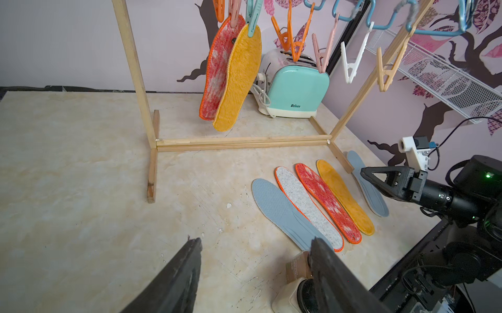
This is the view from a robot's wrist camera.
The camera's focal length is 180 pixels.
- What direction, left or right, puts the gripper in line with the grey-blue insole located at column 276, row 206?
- Right
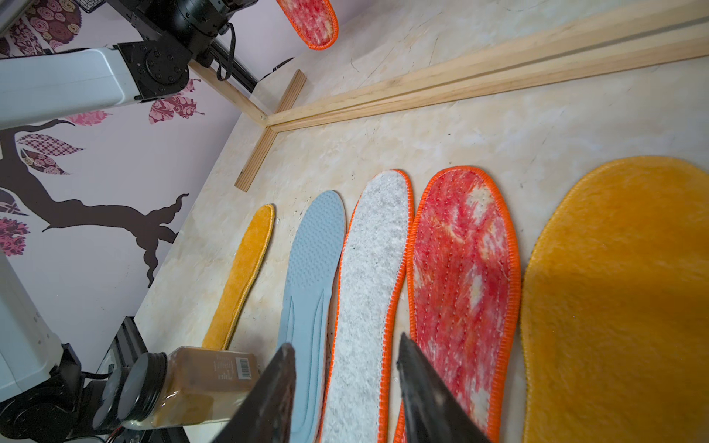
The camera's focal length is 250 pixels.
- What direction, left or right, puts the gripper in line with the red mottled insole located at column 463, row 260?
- Right
